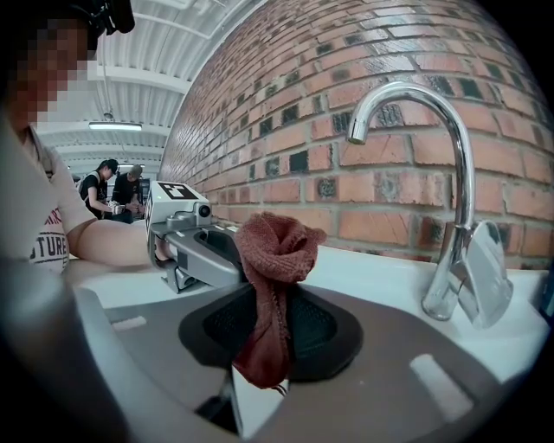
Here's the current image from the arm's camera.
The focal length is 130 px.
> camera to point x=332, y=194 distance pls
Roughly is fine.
roughly 22 cm
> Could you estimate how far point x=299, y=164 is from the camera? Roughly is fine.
roughly 26 cm
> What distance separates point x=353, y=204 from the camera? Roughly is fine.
roughly 20 cm
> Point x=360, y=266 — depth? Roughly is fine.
roughly 18 cm
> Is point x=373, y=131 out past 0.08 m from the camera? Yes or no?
yes
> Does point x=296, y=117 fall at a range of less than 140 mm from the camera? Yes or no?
no
